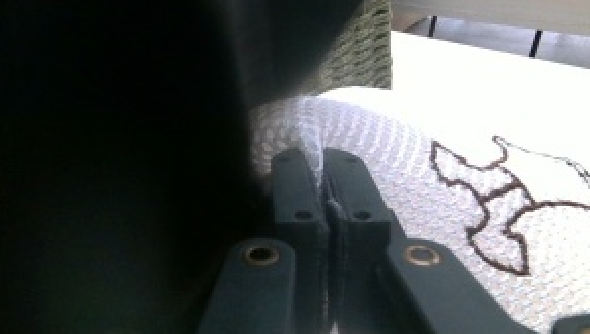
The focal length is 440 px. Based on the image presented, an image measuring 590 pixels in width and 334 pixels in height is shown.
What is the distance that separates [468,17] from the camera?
1585 millimetres

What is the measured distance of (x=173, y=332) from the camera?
0.059m

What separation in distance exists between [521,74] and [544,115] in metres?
0.080

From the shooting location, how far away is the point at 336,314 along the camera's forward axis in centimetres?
8.5

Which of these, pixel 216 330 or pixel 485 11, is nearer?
pixel 216 330

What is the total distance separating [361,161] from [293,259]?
44 millimetres

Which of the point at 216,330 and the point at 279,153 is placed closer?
the point at 216,330

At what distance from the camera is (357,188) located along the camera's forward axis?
0.091 meters

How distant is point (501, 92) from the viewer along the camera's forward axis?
0.414 meters

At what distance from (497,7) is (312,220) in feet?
5.452

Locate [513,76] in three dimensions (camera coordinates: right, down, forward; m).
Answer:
(0.212, -0.088, 0.438)

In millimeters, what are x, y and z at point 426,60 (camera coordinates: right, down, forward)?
(144, -118, 493)

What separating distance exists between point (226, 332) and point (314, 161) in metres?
0.059

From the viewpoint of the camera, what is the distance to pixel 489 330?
5.7cm

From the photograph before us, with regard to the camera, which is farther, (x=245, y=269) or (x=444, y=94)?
(x=444, y=94)

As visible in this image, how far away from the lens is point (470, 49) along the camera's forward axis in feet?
1.636

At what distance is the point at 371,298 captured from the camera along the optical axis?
82 mm

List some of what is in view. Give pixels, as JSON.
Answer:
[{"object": "white cloth", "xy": [454, 220]}]
